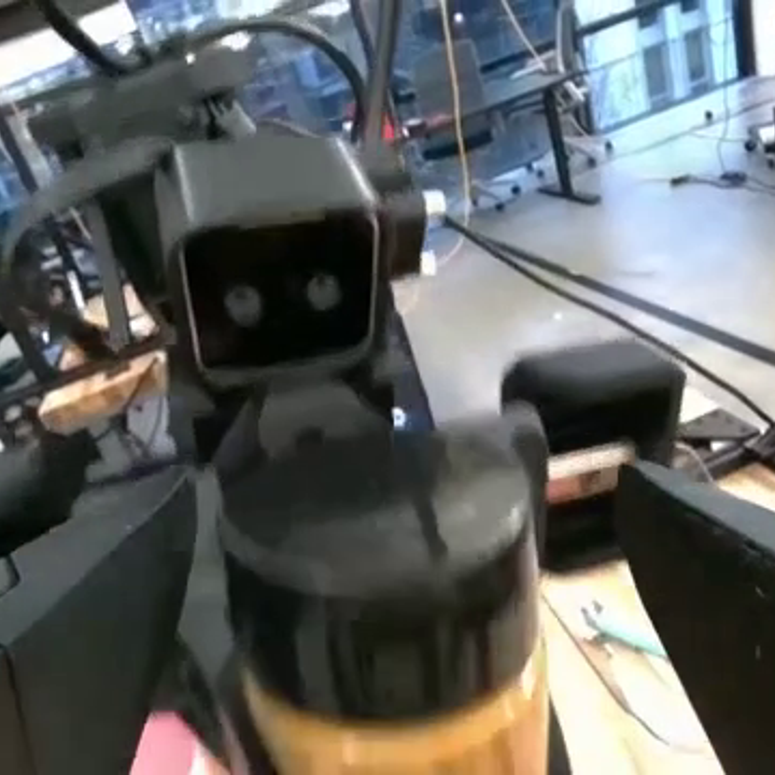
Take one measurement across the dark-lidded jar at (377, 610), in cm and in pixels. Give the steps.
Physical size ≈ 4.1 cm
Edge pixels: (230, 622), (537, 598)
Size in the image = √((537 − 230)² + (622 − 598)²) = 308 px
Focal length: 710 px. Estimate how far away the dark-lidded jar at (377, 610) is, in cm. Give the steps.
Depth = focal length × physical size ÷ size in the image = 710 × 4.1 ÷ 308 = 9.5 cm
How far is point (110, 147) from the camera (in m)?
0.19
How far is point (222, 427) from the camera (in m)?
0.16
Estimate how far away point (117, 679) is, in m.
0.08
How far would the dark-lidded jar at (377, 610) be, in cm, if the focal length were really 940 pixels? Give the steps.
Depth = focal length × physical size ÷ size in the image = 940 × 4.1 ÷ 308 = 12.5 cm
